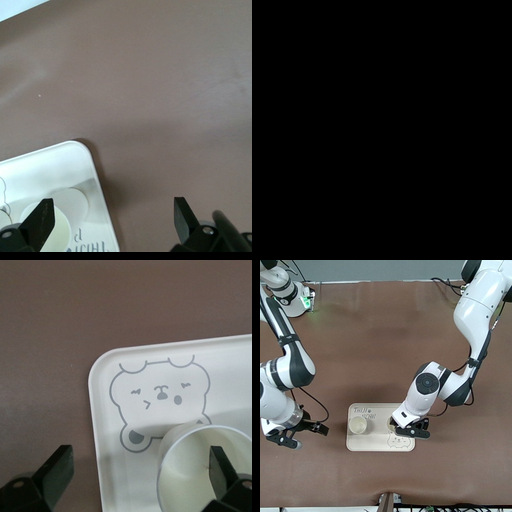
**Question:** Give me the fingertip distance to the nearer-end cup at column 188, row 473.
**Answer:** 3.5 inches.

